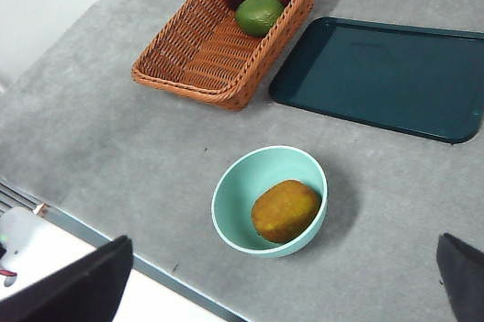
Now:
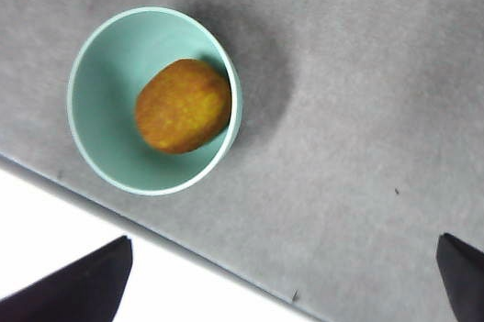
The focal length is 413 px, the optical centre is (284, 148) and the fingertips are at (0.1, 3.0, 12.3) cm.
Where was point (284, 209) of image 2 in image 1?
[350, 296]
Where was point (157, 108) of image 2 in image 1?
[270, 203]
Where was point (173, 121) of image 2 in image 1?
[280, 210]
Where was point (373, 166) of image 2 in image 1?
[421, 263]
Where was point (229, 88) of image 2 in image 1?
[319, 197]
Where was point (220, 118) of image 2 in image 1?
[310, 215]
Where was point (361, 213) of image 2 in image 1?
[413, 299]
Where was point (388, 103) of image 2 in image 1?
[428, 220]
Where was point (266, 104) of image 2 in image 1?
[340, 219]
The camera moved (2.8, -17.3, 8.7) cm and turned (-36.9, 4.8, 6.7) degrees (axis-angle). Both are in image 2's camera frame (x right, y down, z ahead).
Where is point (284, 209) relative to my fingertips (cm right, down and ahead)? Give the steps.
Match in image 1: (350, 296)
Lens distortion: small
Corrected for the turn = (350, 296) rotated by (36.9, -4.8, -6.7) degrees = (314, 14)
Shift in y = 14 - 209 = -195 px
Pixels from centre = 14 - 148 = -134 px
Depth = (focal length * move down - pixels from centre * move ahead) / shift = (413 * (-17.3) - (-134) * 8.7) / (-195) = (-7144.9 - (-1165.8)) / (-195) = -5979.1 / (-195) = 30.7 cm
Right of the camera = (x - centre x) * depth / focal length = (284 - 284) * 30.7 / 413 = 0.0 cm
Down from the camera = (y - centre y) * depth / focal length = (209 - 148) * 30.7 / 413 = 4.5 cm
Offset = (right, down, depth) - fingertips = (0.0, 4.5, 30.7) - (0.1, 3.0, 12.3) = (-0.1, 1.5, 18.4) cm
Between the fingers? no
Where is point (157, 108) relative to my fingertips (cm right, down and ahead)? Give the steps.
Match in image 1: (270, 203)
Lens distortion: small
Corrected for the turn = (270, 203) rotated by (36.9, -4.8, -6.7) degrees = (220, -80)
Shift in y = -80 - 108 = -188 px
Pixels from centre = -80 - 148 = -228 px
Depth = (focal length * move down - pixels from centre * move ahead) / shift = (413 * (-17.3) - (-228) * 8.7) / (-188) = (-7144.9 - (-1983.6)) / (-188) = -5161.3 / (-188) = 27.5 cm
Right of the camera = (x - centre x) * depth / focal length = (157 - 284) * 27.5 / 413 = -8.5 cm
Down from the camera = (y - centre y) * depth / focal length = (108 - 148) * 27.5 / 413 = -2.7 cm
Offset = (right, down, depth) - fingertips = (-8.5, -2.7, 27.5) - (0.1, 3.0, 12.3) = (-8.6, -5.7, 15.2) cm
Between the fingers? no
